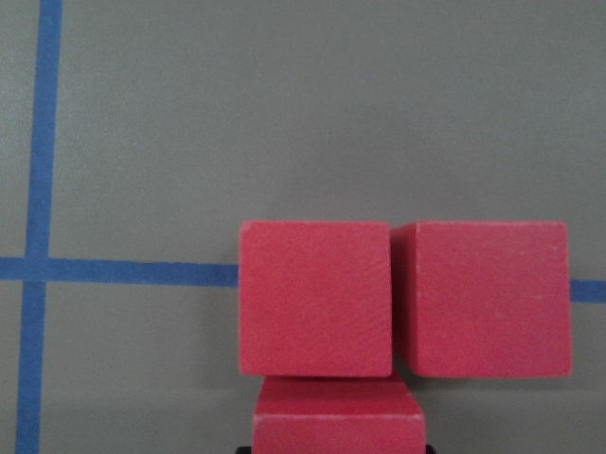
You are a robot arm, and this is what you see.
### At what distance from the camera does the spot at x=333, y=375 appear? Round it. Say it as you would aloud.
Six inches

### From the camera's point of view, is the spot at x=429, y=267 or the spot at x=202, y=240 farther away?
The spot at x=202, y=240

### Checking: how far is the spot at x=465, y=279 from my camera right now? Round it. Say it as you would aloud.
Six inches

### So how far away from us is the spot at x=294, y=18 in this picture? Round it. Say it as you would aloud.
Eight inches

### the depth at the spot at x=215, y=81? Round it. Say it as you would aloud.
Eight inches

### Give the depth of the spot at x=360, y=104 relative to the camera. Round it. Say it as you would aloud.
Eight inches

